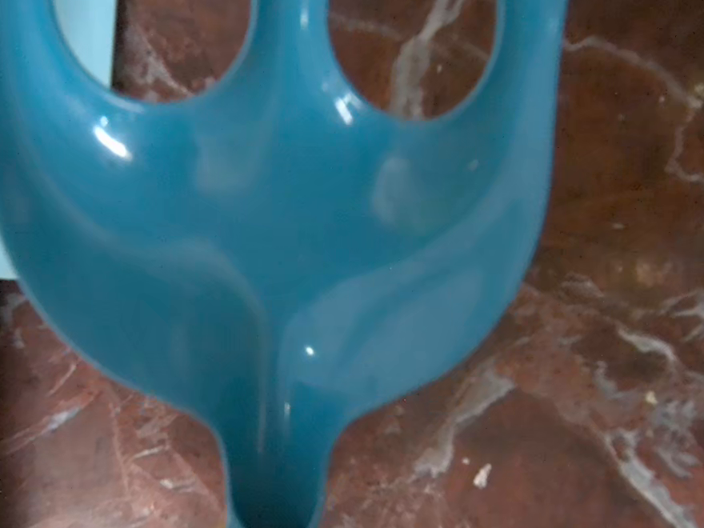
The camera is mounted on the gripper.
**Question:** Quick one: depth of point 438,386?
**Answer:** about 5.2 in

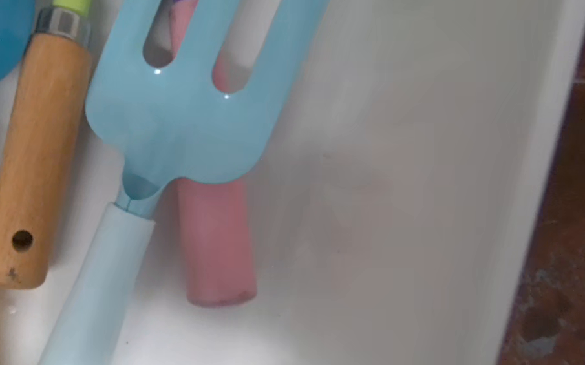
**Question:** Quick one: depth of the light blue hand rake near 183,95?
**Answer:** about 5.7 in

